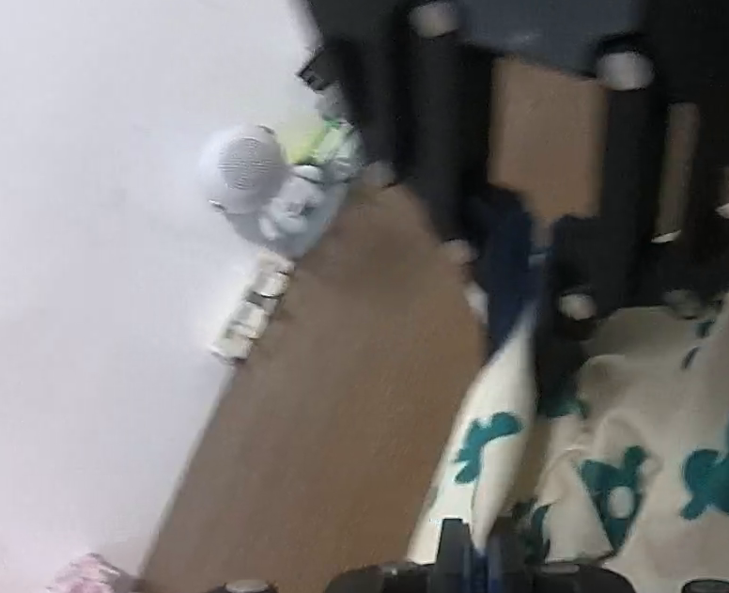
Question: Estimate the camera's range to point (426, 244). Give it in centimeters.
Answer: ~37.3 centimeters

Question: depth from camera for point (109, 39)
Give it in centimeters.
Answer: ~63.5 centimeters

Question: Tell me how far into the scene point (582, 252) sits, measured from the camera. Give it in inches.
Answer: ~4.7 inches

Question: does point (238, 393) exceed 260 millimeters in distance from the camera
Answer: yes

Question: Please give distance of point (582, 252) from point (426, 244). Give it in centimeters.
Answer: ~25.5 centimeters

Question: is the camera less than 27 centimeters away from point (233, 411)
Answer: no

